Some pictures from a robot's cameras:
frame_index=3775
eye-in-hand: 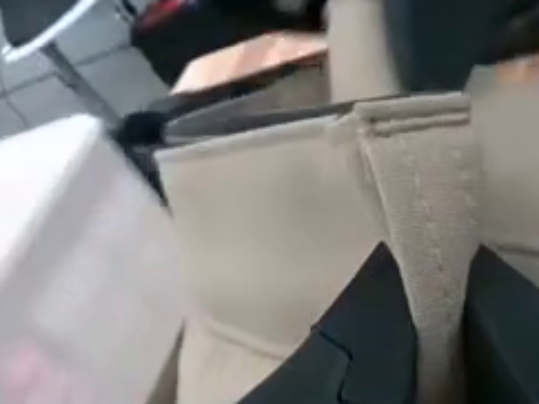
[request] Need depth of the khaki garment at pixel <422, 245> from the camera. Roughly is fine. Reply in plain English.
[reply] Along the camera's viewing axis, the khaki garment at pixel <422, 245> is 9 cm out.
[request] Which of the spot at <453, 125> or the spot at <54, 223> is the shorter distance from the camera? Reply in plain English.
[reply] Between the spot at <453, 125> and the spot at <54, 223>, the lens is nearest to the spot at <453, 125>.
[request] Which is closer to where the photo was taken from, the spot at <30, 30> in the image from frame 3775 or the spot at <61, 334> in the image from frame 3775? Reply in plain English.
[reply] In the comparison between the spot at <30, 30> in the image from frame 3775 and the spot at <61, 334> in the image from frame 3775, the closer to the camera is the spot at <61, 334> in the image from frame 3775.
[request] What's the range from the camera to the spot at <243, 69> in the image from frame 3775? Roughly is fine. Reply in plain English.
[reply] From where the picture was taken, the spot at <243, 69> in the image from frame 3775 is about 85 cm away.
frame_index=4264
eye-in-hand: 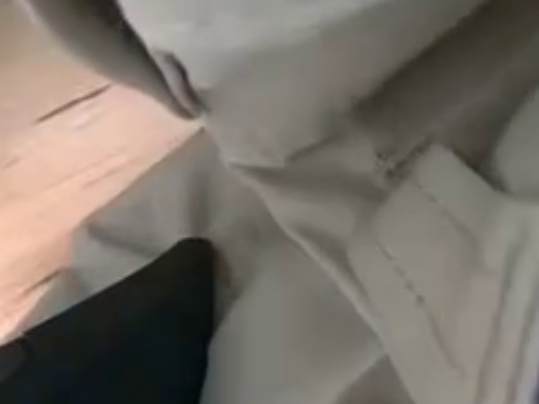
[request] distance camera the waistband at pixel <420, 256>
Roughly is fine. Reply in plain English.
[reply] The image puts the waistband at pixel <420, 256> at a depth of 8 cm.
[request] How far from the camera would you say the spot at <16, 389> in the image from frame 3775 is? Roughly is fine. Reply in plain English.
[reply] Relative to the camera, the spot at <16, 389> in the image from frame 3775 sits at a depth of 30 cm.
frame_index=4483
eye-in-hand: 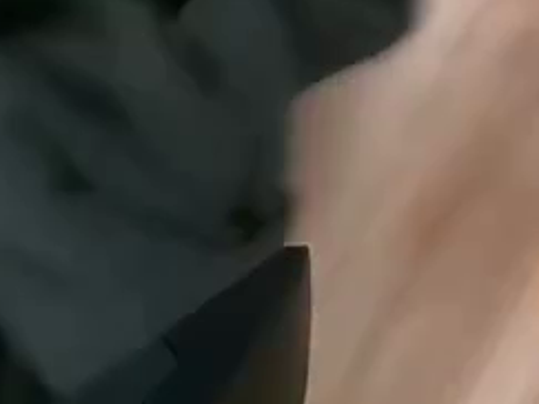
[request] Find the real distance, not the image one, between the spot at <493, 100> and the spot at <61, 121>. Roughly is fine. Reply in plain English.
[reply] The spot at <61, 121> lies at a distance from the spot at <493, 100> of about 14 cm.
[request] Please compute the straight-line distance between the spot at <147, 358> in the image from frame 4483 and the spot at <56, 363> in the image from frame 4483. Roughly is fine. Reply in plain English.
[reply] The real-world distance between the spot at <147, 358> in the image from frame 4483 and the spot at <56, 363> in the image from frame 4483 is approximately 13 cm.
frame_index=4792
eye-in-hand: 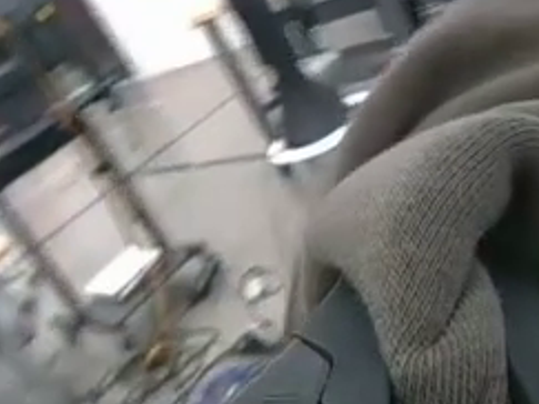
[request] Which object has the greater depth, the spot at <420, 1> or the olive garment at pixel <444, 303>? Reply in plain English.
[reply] Of the spot at <420, 1> and the olive garment at pixel <444, 303>, the more remote from the camera is the spot at <420, 1>.
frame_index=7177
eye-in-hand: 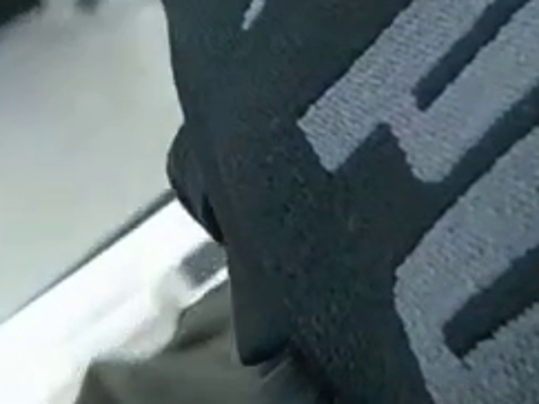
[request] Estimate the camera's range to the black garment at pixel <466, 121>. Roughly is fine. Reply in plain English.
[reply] The black garment at pixel <466, 121> appears at a camera distance of 6 cm.
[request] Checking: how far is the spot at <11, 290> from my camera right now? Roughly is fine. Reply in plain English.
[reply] Measured from the camera, the spot at <11, 290> is 179 cm away.
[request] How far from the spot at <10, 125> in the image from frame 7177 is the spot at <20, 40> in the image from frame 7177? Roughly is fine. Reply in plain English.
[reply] The actual distance between the spot at <20, 40> in the image from frame 7177 and the spot at <10, 125> in the image from frame 7177 is close to 41 cm.
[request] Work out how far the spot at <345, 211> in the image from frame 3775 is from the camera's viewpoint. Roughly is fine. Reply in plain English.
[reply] The depth at the spot at <345, 211> in the image from frame 3775 is 10 cm.
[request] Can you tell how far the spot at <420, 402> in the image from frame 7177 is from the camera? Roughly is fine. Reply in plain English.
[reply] Seen from the camera, the spot at <420, 402> in the image from frame 7177 lies at a depth of 6 cm.
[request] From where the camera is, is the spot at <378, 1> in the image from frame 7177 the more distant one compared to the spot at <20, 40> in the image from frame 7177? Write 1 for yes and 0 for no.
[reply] 0
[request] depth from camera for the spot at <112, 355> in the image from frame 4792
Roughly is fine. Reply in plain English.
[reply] The image puts the spot at <112, 355> in the image from frame 4792 at a depth of 348 cm.
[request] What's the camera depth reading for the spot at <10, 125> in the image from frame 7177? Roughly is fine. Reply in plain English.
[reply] The depth at the spot at <10, 125> in the image from frame 7177 is 218 cm.
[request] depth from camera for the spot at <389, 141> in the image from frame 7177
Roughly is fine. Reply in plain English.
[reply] The image puts the spot at <389, 141> in the image from frame 7177 at a depth of 6 cm.
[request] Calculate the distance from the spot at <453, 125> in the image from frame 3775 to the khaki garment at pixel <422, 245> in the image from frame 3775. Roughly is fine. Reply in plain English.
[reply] Straight-line distance, the spot at <453, 125> in the image from frame 3775 to the khaki garment at pixel <422, 245> in the image from frame 3775: 2 cm.
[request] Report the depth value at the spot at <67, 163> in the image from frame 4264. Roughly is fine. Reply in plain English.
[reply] From the lens, the spot at <67, 163> in the image from frame 4264 is about 10 cm away.
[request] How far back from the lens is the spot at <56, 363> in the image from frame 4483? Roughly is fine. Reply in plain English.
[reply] The camera's distance to the spot at <56, 363> in the image from frame 4483 comes out to 19 cm.
